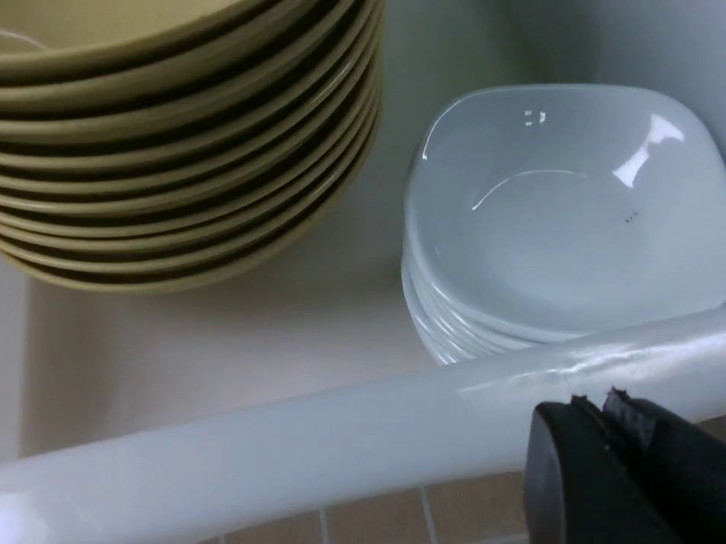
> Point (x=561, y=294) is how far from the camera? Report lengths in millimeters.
around 276 millimeters
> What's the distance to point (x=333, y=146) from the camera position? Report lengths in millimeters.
around 268 millimeters
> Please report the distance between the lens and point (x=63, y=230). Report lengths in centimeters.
around 23.7 centimeters
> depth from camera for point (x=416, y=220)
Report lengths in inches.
around 11.0 inches
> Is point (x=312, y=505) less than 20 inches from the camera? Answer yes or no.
yes
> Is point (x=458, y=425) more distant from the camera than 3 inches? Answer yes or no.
yes
